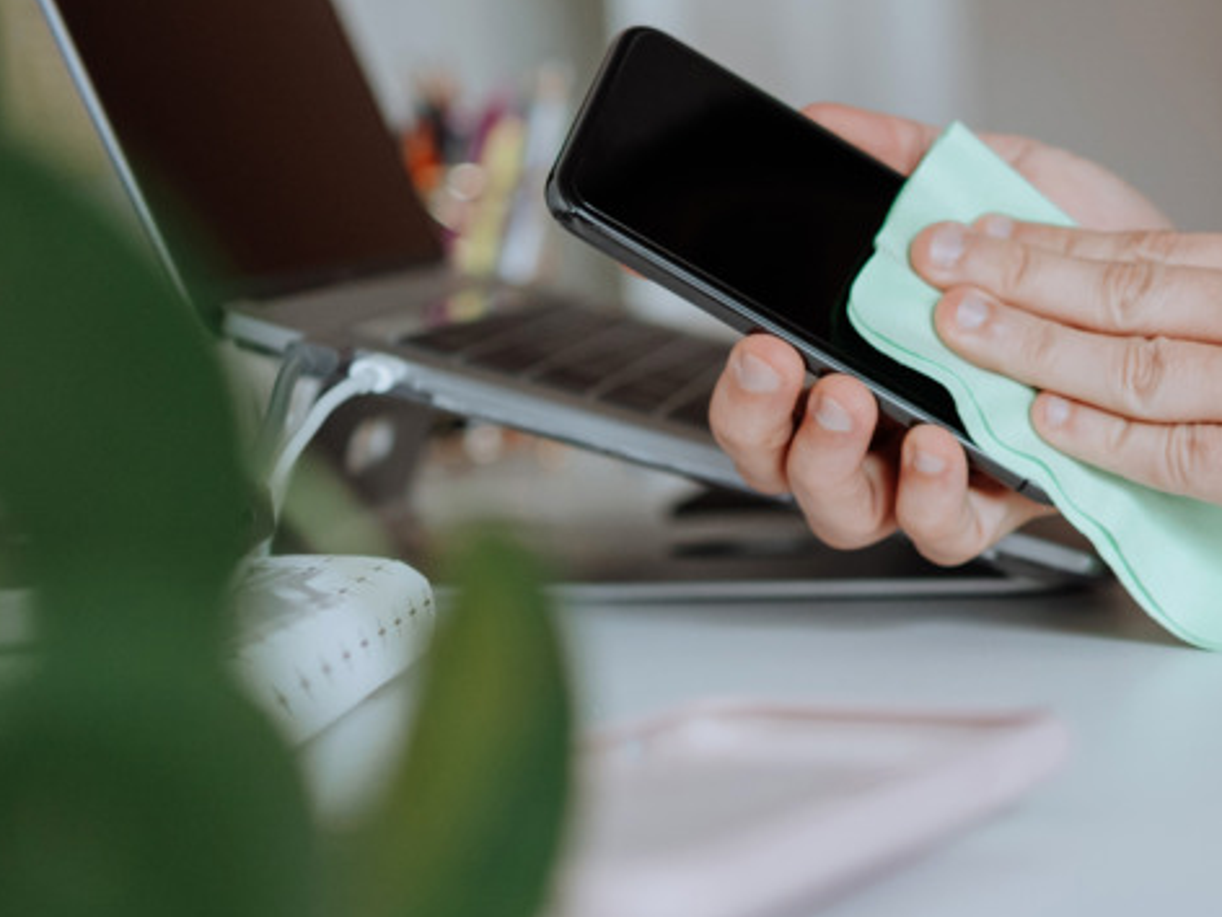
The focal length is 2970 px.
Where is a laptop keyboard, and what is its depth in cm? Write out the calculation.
Pixel: (588, 356)
Opposite edges: (407, 335), (715, 379)
Span in the image = √((715 − 407)² + (379 − 335)²) = 311 px
Physical span ≈ 9.5 cm
Depth = focal length × physical span / span in the image = 2970 × 9.5 / 311 = 90.7 cm
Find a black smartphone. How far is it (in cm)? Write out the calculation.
Pixel: (736, 211)
Opposite edges: (596, 81), (1021, 485)
Span in the image = √((1021 − 596)² + (485 − 81)²) = 586 px
Physical span ≈ 15.4 cm
Depth = focal length × physical span / span in the image = 2970 × 15.4 / 586 = 78.1 cm
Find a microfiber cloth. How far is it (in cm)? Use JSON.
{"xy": [1117, 516], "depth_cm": 79.4}
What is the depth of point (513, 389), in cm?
81.8
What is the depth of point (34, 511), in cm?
36.6
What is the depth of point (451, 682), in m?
0.384
